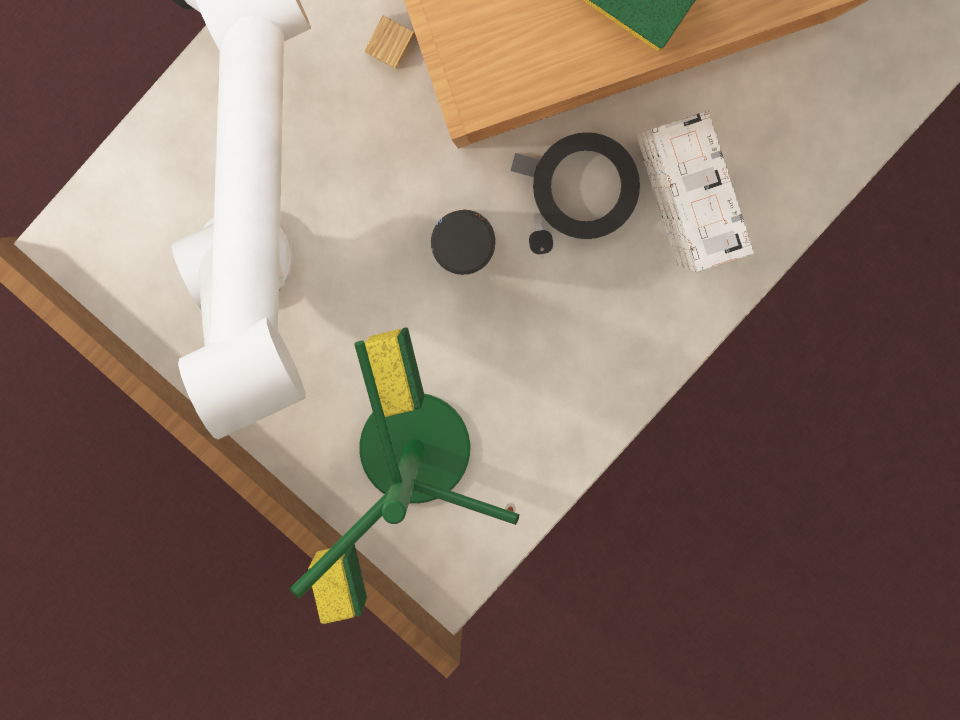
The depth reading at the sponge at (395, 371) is 6.1 ft.
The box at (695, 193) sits 6.5 ft from the camera.
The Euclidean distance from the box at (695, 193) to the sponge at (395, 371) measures 1.2 ft.
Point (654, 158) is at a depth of 6.7 ft.
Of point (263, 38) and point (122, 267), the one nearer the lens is point (263, 38).
